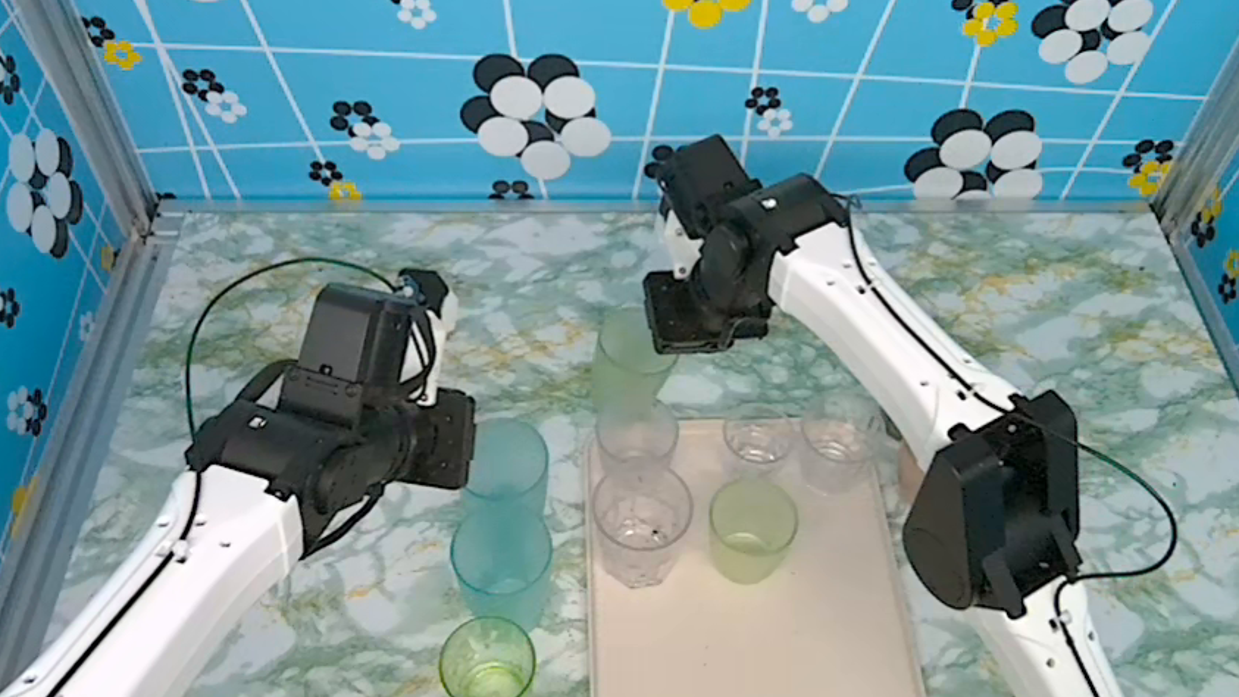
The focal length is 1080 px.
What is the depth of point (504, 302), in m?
1.149
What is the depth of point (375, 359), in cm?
64.9
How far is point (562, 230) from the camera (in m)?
1.219
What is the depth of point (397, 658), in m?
0.906
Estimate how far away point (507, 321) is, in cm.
113.2
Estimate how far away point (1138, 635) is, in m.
0.914
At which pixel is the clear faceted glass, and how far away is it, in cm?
(839, 433), 100.9 cm
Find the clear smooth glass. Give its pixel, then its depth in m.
(640, 513), 0.957 m
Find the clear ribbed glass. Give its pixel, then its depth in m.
(757, 440), 1.009 m
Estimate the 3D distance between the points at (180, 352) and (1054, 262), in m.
0.930
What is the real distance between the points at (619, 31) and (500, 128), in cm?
17.7
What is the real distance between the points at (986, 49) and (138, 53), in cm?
87.2
